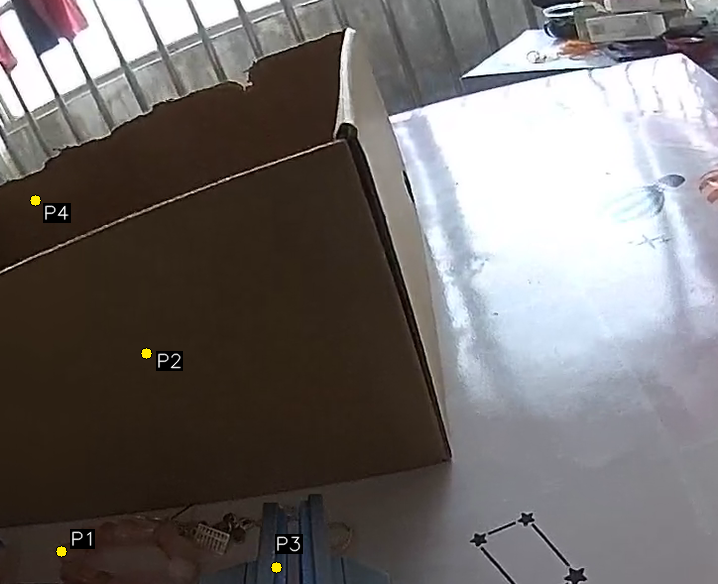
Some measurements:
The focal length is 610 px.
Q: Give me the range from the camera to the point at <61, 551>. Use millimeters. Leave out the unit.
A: 200
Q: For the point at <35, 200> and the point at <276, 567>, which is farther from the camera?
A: point at <35, 200>
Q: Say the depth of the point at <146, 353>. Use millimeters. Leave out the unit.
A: 168
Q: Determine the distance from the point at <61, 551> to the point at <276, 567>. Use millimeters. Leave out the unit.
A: 155
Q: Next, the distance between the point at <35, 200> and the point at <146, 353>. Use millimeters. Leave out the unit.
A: 268
